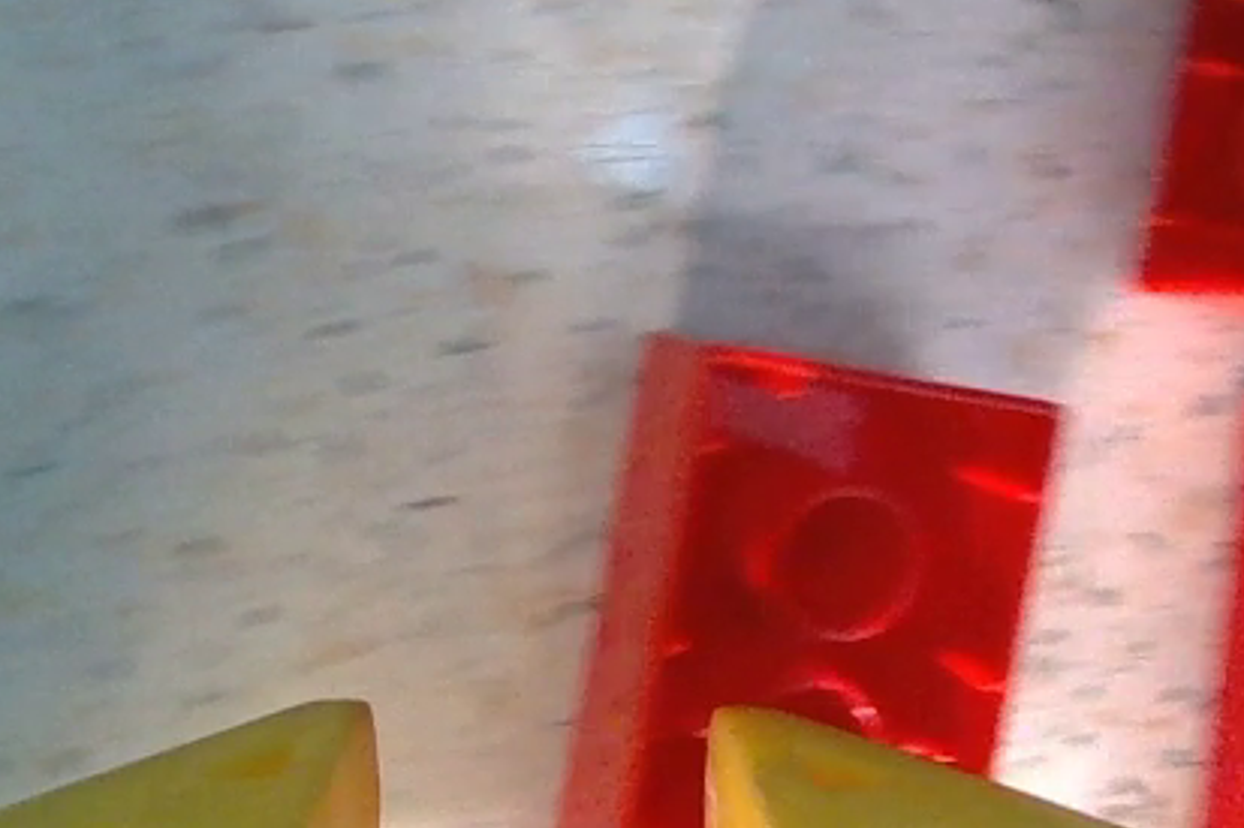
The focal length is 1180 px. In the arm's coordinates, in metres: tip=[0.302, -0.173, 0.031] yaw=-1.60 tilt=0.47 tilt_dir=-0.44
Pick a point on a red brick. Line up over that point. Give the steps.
Red brick: at (811, 639)
Where the gripper would land: (500, 684)
Gap right in the picture ~ 0.021 m
Gap up in the picture ~ 0.010 m
Picture right, in the arm's axes = (cos(yaw), sin(yaw)) = (cos(-1.60), sin(-1.60)) = (-0.029, -1.000)
Picture up, in the arm's axes = (-sin(yaw), cos(yaw)) = (1.000, -0.029)
Move = gap right * picture right + gap up * picture up = 0.021 * (-0.029, -1.000) + 0.010 * (1.000, -0.029) = (0.009, -0.021) m
Target = tip + move = (0.302, -0.173) + (0.009, -0.021) = (0.311, -0.194) m
Length of the move = sqrt(0.009**2 + (-0.021)**2) = 0.023 m
Lined up already (within 0.02 m)? 0.023 >= 0.02, so no
